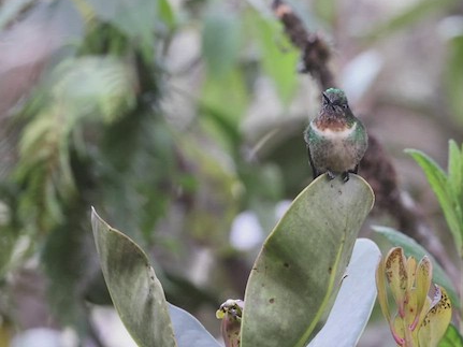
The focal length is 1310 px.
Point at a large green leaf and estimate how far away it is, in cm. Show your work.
Location: (418, 256)
Endpoints: (373, 225), (460, 302)
Size in the image = √((460 − 373)² + (302 − 225)²) = 116 px
Physical size ≈ 6.2 cm
Distance from the camera = focal length × physical size / size in the image = 1310 × 6.2 / 116 = 70.0 cm
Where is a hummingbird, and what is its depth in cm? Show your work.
Location: (335, 138)
Endpoints: (334, 177), (335, 88)
Size in the image = √((335 − 334)² + (177 − 88)²) = 89 px
Physical size ≈ 4.3 cm
Distance from the camera = focal length × physical size / size in the image = 1310 × 4.3 / 89 = 63.3 cm
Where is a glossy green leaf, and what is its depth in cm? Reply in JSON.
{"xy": [442, 194], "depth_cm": 70.3}
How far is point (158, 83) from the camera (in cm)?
114.8
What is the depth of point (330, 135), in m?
0.62
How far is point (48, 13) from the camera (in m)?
1.11
